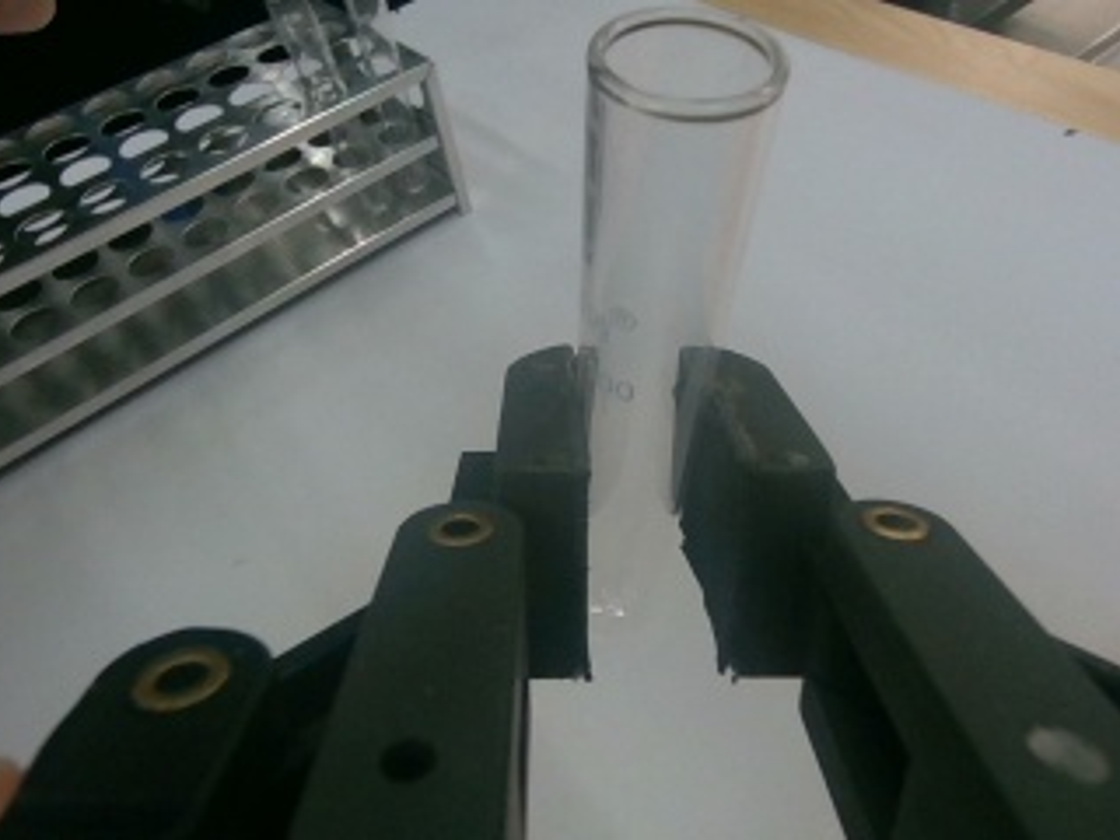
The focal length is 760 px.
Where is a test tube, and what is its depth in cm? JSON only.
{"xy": [687, 68], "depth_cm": 7.1}
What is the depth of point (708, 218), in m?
0.07
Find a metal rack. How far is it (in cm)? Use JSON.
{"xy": [120, 229], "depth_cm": 26.6}
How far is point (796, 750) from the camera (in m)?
0.20
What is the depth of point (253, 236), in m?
0.30
